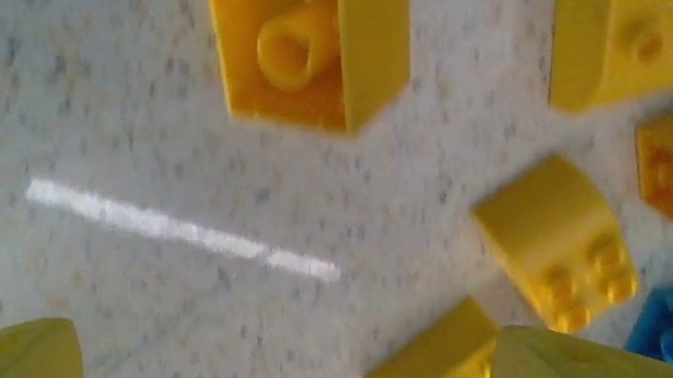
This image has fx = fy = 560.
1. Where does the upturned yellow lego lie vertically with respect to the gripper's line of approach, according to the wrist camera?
Up: 0.04 meters
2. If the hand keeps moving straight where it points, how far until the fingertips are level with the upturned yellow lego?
0.04 meters
